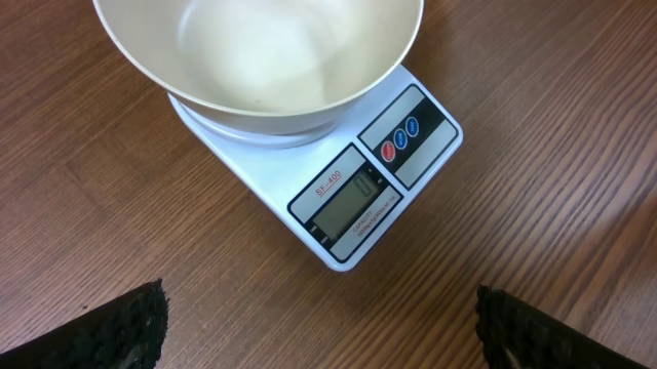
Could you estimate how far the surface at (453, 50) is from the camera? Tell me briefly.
From where the picture was taken, the surface at (453, 50) is about 0.303 meters away.
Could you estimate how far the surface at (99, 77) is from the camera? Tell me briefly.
From where the picture was taken, the surface at (99, 77) is about 0.248 meters away.
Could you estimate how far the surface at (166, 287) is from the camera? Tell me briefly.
From where the picture was taken, the surface at (166, 287) is about 0.222 meters away.
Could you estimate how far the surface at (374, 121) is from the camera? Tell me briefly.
From where the picture was taken, the surface at (374, 121) is about 0.249 meters away.
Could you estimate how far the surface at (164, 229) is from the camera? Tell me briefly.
From where the picture was taken, the surface at (164, 229) is about 0.231 meters away.
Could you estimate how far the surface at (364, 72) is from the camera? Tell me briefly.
From where the picture was taken, the surface at (364, 72) is about 0.217 meters away.
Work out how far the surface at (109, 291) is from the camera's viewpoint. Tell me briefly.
The surface at (109, 291) appears at a camera distance of 0.216 meters.
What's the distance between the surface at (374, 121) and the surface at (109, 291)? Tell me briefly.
distance from the surface at (374, 121) to the surface at (109, 291) is roughly 0.215 meters
